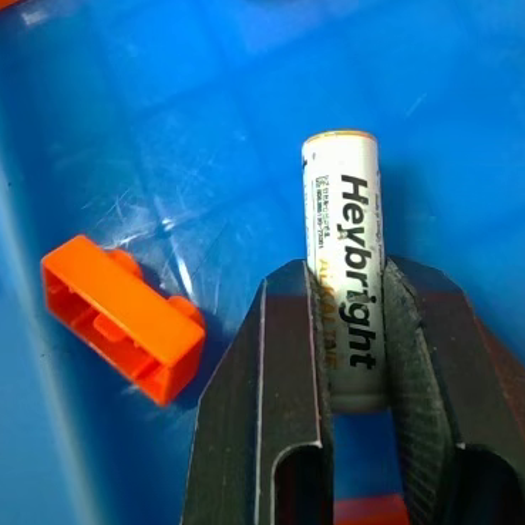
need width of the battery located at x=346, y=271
0.5 inches.
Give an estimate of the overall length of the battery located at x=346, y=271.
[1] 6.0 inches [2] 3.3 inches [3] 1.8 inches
[3]
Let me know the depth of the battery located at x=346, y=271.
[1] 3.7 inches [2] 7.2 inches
[1]
